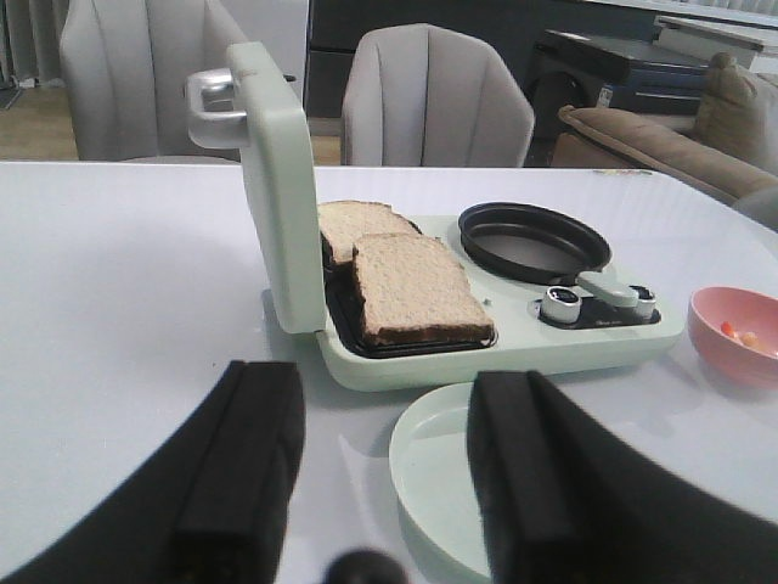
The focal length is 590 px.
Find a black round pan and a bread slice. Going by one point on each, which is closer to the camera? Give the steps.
Black round pan: pixel (533, 243), depth ≈ 68.5 cm
Bread slice: pixel (411, 282), depth ≈ 51.5 cm
Depths: 51.5 < 68.5
Closer to the camera: bread slice
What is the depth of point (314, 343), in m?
0.548
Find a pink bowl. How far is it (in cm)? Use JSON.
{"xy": [749, 310], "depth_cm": 64.0}
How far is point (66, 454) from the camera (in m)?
0.412
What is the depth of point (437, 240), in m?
0.576
